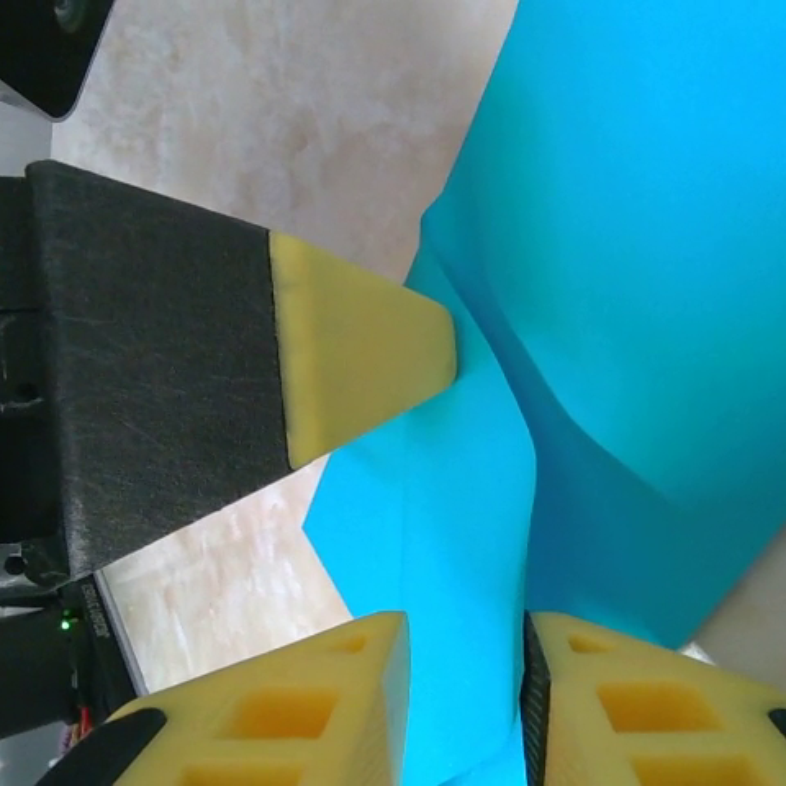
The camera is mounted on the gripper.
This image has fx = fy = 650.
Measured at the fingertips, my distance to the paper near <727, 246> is 2.7in.
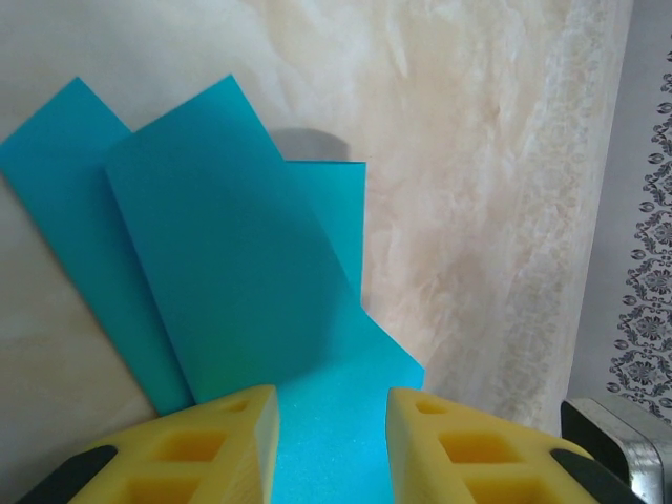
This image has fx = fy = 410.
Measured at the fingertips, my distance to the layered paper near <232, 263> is 1.6in.
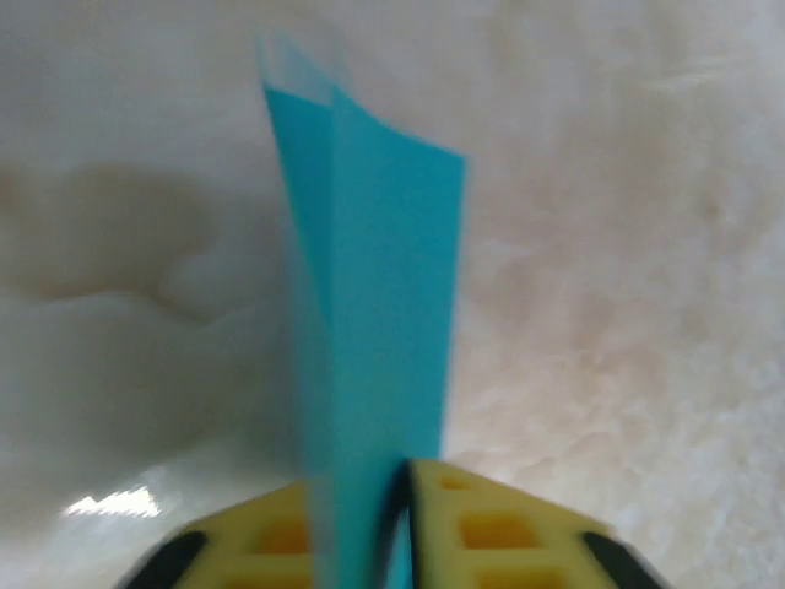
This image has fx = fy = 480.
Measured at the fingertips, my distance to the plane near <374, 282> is 1.8in.
